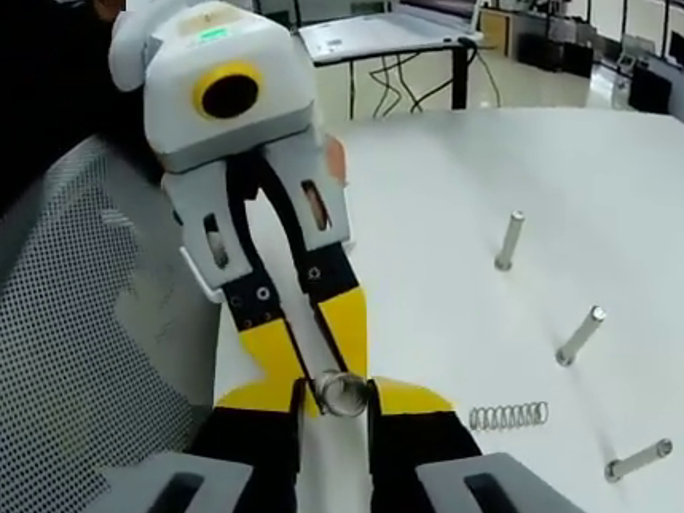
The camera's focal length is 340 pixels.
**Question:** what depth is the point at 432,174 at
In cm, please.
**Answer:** ~39.6 cm

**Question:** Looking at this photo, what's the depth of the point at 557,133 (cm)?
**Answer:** ~47.1 cm

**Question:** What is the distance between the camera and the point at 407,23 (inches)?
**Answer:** ~19.9 in

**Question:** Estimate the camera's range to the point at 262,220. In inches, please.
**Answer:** ~14.1 in

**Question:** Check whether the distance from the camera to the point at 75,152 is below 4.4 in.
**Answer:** No

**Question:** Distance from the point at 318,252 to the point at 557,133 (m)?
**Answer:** ~0.544 m

